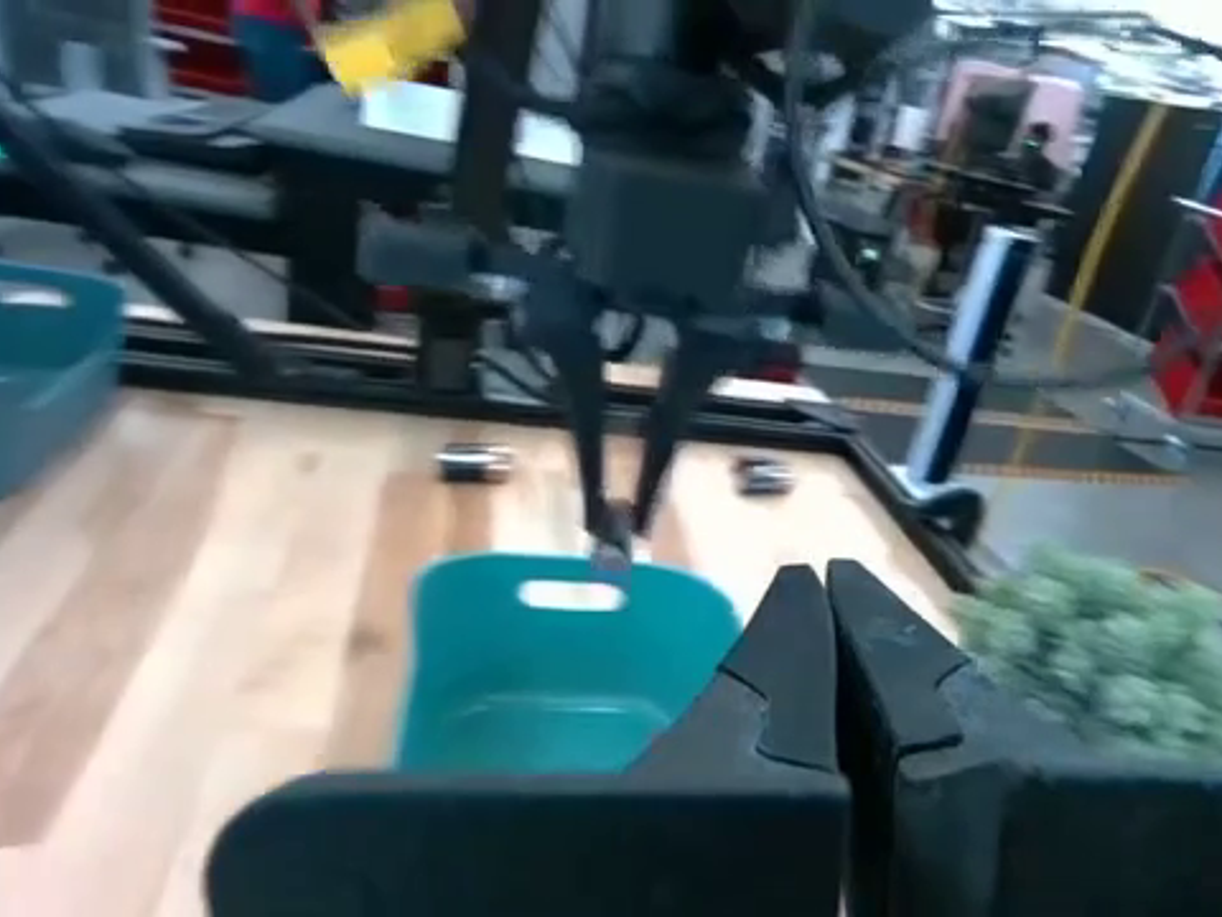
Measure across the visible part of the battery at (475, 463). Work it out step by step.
Actual size ≈ 5.4 cm
Opposite edges: (436, 463), (512, 463)
Size in pixels = 512 - 436 = 76 px
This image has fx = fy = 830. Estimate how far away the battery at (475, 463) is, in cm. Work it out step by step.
Distance from the camera = focal length · actual size / size in pixels = 830 · 5.4 / 76 = 59.0 cm
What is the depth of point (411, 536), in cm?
52.2
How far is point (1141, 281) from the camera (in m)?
4.006
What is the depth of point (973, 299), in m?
2.596
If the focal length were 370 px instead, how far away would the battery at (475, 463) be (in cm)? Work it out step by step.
Distance from the camera = focal length · actual size / size in pixels = 370 · 5.4 / 76 = 26.3 cm
